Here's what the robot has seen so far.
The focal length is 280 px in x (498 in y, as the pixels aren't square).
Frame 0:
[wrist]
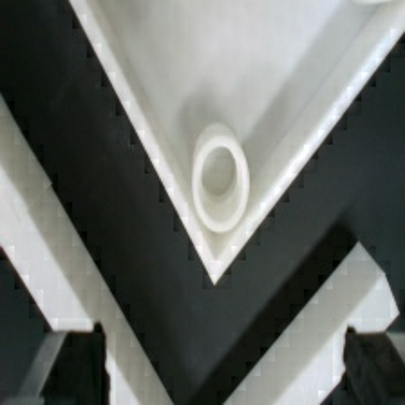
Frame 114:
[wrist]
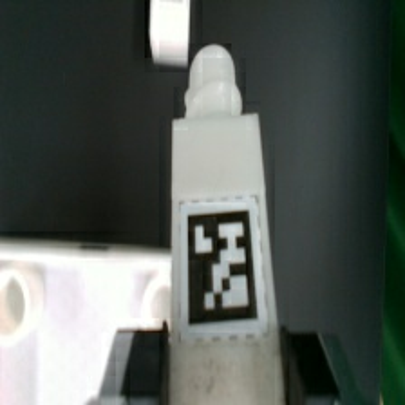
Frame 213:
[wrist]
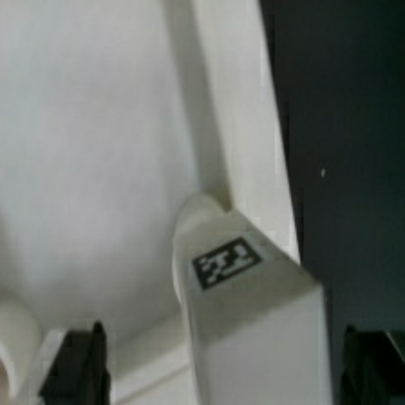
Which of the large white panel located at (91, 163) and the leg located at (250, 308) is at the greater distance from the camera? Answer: the large white panel
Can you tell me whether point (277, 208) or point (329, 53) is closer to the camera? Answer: point (277, 208)
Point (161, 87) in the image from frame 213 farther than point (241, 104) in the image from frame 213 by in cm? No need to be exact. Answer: 2 cm
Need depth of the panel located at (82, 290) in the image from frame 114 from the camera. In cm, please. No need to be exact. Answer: 24 cm
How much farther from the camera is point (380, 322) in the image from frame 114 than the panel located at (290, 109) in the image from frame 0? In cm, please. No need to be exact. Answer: 8 cm
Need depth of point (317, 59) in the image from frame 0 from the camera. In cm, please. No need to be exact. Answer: 18 cm
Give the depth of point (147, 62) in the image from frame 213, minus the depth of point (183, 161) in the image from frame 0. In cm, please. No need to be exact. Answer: -3 cm
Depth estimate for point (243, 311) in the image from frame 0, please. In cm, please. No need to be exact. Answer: 21 cm
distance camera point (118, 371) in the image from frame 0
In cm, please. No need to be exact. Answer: 18 cm
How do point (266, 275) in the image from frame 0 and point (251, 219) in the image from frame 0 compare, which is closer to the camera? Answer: point (251, 219) in the image from frame 0
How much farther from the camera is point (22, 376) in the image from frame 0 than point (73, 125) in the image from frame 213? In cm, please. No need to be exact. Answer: 6 cm
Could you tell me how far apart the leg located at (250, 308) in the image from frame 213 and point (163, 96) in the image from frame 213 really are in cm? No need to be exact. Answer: 10 cm
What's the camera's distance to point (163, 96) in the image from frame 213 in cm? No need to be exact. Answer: 16 cm
